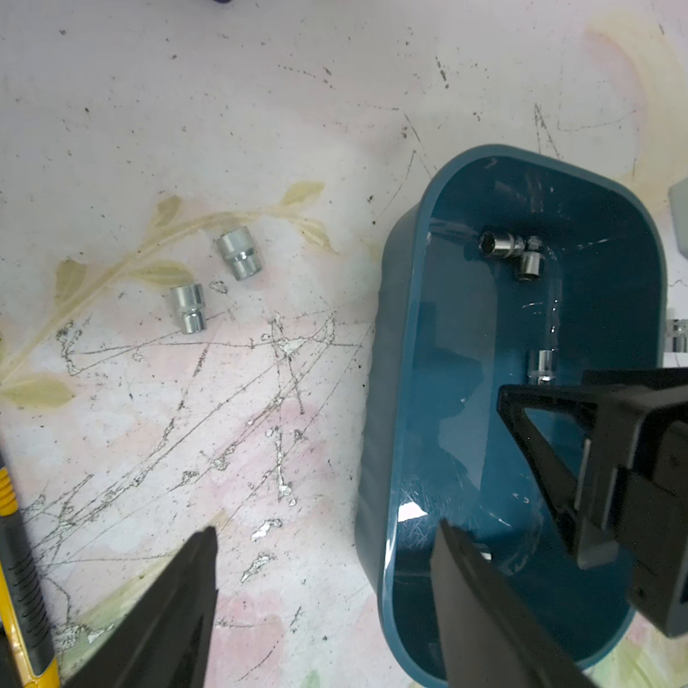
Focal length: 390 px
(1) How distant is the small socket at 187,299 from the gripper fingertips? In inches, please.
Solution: approximately 5 in
